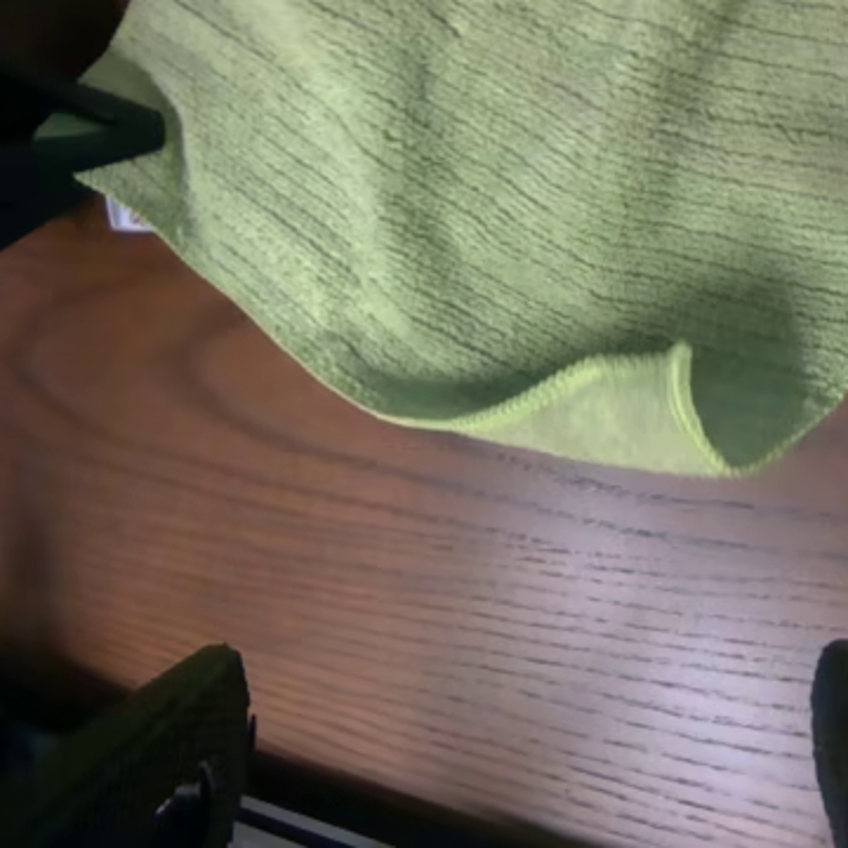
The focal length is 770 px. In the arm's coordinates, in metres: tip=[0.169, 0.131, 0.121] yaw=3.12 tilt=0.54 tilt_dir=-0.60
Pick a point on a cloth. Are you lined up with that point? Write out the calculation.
Cloth: at (561, 210)
Spot straight below the gripper: (738, 484)
Offset right in the picture ≈ -0.054 m
Offset up in the picture ≈ 0.078 m
Picture right, in the arm's axes = (cos(yaw), sin(yaw)) = (cos(3.12), sin(3.12)) = (-1.000, 0.022)
Picture up, in the arm's axes = (-sin(yaw), cos(yaw)) = (-0.022, -1.000)
Move = offset right × picture right + offset up × picture up = -0.054 × (-1.000, 0.022) + 0.078 × (-0.022, -1.000) = (0.052, -0.079) m
New position = tip + move = (0.169, 0.131) + (0.052, -0.079) = (0.221, 0.052) m
Length of the move = √(0.052² + (-0.079)²) = 0.095 m
Lined up (within 0.02 m)? 0.095 ≥ 0.02, so no
